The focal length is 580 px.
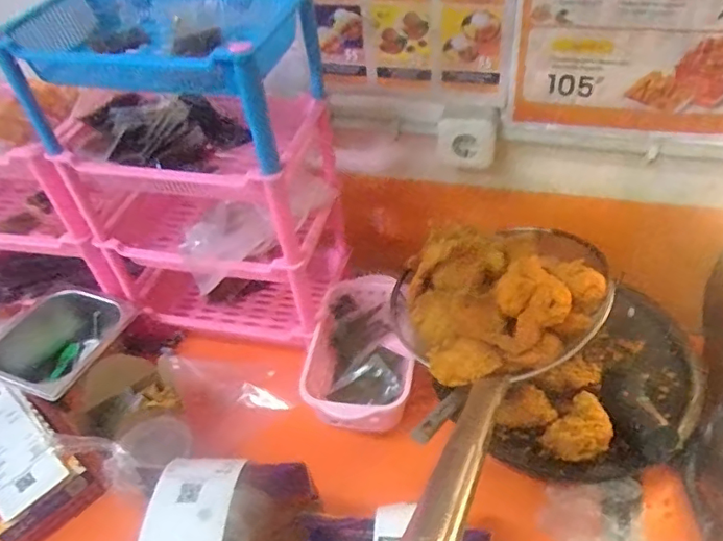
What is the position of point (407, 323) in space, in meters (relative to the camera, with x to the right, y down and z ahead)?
(0.061, 0.070, 0.759)

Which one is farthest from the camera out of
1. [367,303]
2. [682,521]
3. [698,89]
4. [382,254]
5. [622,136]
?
[382,254]

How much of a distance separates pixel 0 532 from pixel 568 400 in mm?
653

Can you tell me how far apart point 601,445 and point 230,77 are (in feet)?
1.75

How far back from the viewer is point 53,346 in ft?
2.79

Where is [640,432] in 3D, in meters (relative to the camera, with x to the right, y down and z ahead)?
(0.315, 0.183, 0.637)

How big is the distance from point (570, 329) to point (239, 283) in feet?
1.66

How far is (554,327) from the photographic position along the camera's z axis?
2.286 feet

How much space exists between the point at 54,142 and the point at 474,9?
49.5cm

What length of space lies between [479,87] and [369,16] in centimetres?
16.8

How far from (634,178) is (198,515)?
70.0cm

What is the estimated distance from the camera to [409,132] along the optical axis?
853 millimetres

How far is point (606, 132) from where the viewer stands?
2.557 feet

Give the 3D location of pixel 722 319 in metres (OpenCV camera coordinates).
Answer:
(0.487, 0.066, 0.760)

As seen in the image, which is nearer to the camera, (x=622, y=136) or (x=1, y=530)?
(x=1, y=530)

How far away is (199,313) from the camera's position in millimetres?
922

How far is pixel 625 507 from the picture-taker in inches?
25.53

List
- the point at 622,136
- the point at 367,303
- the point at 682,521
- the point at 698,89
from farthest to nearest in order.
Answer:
1. the point at 367,303
2. the point at 622,136
3. the point at 698,89
4. the point at 682,521

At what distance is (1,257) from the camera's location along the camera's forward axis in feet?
2.84

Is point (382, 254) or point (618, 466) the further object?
point (382, 254)

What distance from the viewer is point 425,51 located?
76.3 centimetres

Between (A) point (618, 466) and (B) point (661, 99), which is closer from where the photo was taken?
(A) point (618, 466)

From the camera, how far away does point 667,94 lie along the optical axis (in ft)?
2.34
